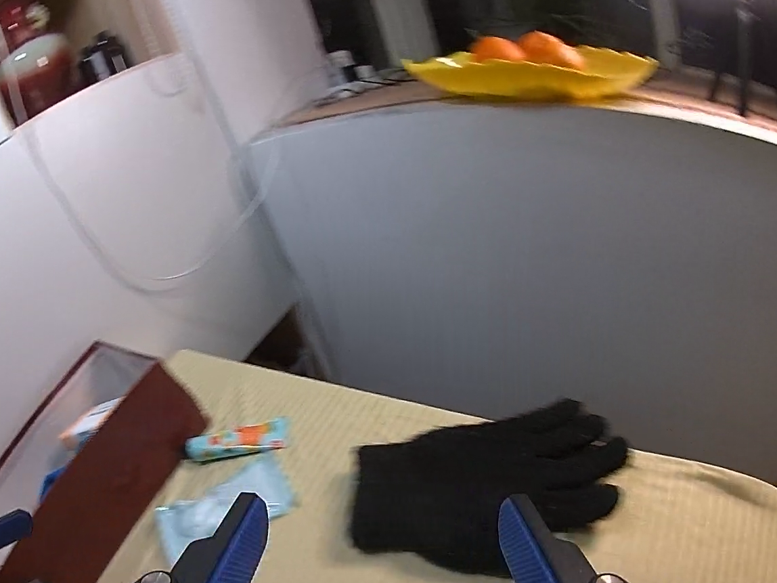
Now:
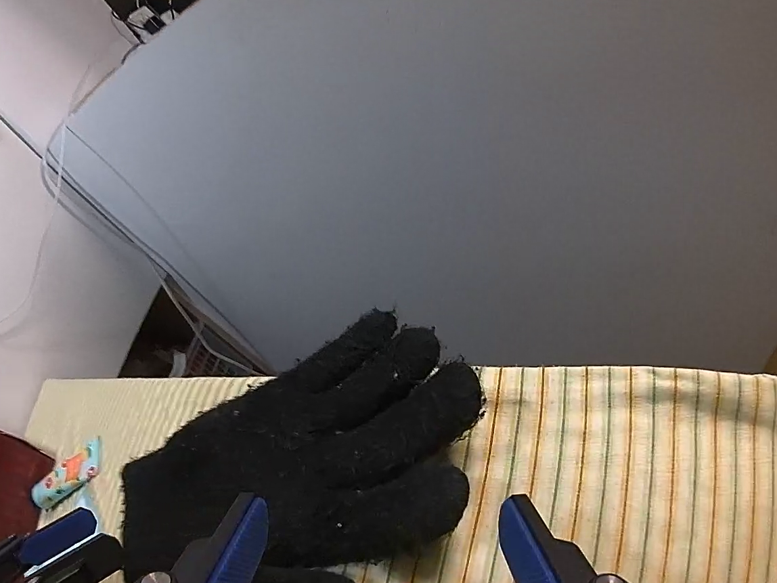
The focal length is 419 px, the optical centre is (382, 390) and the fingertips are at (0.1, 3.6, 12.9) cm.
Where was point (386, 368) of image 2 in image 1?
[576, 430]
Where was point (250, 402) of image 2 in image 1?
[482, 429]
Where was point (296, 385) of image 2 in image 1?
[519, 427]
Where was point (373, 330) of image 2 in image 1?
[568, 409]
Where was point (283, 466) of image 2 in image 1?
[503, 471]
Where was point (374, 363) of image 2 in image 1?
[569, 427]
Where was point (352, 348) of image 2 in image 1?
[556, 415]
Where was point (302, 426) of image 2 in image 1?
[526, 451]
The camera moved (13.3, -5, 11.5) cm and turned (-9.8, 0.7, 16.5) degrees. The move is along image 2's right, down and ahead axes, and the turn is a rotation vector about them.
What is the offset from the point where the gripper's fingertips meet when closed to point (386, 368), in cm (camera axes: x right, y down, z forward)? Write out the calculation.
Same point in image 1: (576, 430)
Lens distortion: too large to triangulate
Depth by eye ≈ 16.8 cm
Right of the camera = (x − centre x) × depth ÷ focal length = (386 − 382) × 16.8 ÷ 419 = 0.2 cm
Down from the camera = (y − centre y) × depth ÷ focal length = (368 − 390) × 16.8 ÷ 419 = -0.9 cm
Offset = (right, down, depth) − fingertips = (0.2, -0.9, 16.8) − (0.1, 3.6, 12.9) = (0.1, -4.5, 3.9) cm
Between the fingers? no
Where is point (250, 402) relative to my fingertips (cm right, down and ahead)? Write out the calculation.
Same point in image 1: (482, 429)
Lens distortion: small
Without the rotation = (482, 429) rotated by (9.8, -0.7, -16.5) degrees = (474, 329)
Disparity in x = 474 − 250 = 224 px
Pixels from centre = 474 − 382 = 92 px
Depth = (focal length × move right − pixels from centre × move ahead) ÷ disparity = (419 × 13.3 − 92 × 11.5) ÷ 224 = (5572.7 − 1058) ÷ 224 = 4514.7 ÷ 224 = 20.2 cm
Right of the camera ≈ -6.6 cm
Down from the camera ≈ 0.6 cm
Offset = (right, down, depth) − fingertips = (-6.6, 0.6, 20.2) − (0.1, 3.6, 12.9) = (-6.7, -3.0, 7.3) cm
Between the fingers? no
